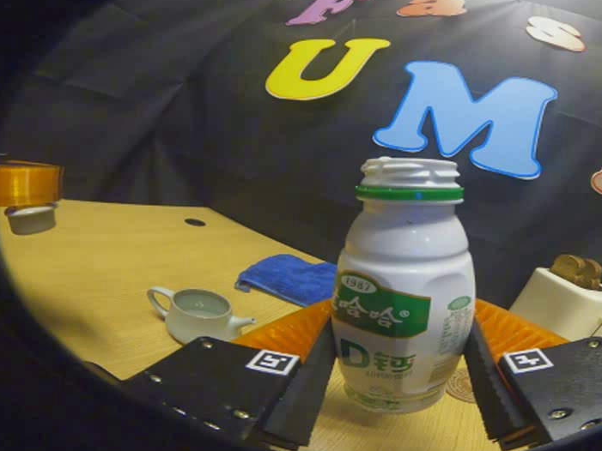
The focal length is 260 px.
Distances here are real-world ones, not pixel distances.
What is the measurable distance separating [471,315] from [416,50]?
26.33 inches

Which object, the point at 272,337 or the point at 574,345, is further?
the point at 272,337

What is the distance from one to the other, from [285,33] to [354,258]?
87.8cm

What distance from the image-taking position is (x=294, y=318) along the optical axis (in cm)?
12.3

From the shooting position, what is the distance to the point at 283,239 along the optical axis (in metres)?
0.689

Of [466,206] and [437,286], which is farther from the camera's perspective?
[466,206]

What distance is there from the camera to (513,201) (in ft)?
1.290

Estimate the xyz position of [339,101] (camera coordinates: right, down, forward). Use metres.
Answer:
(0.073, -0.337, 0.556)

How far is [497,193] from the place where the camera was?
1.342ft

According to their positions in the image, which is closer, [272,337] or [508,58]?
[272,337]

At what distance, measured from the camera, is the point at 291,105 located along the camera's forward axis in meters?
0.628

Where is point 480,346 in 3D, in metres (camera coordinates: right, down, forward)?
(0.065, 0.058, 0.073)

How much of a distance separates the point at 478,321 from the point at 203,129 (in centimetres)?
83.2

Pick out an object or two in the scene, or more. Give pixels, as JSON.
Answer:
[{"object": "coaster", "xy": [461, 384]}, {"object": "table", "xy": [107, 261]}, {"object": "water bottle", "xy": [404, 296]}, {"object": "open teapot", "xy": [198, 313]}]

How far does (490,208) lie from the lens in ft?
1.380

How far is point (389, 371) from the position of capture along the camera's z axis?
90 mm

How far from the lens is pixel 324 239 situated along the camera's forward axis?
624 millimetres

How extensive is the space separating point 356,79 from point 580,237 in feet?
2.286
